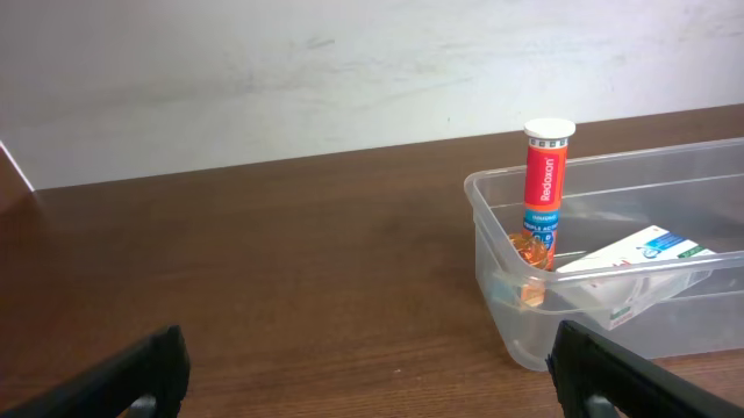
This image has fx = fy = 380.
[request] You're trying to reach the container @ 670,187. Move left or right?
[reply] Right
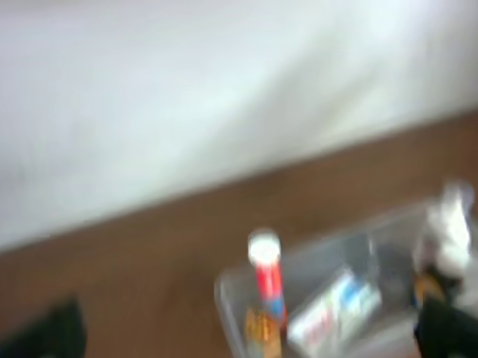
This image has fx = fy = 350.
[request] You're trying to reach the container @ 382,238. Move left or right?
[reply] Right
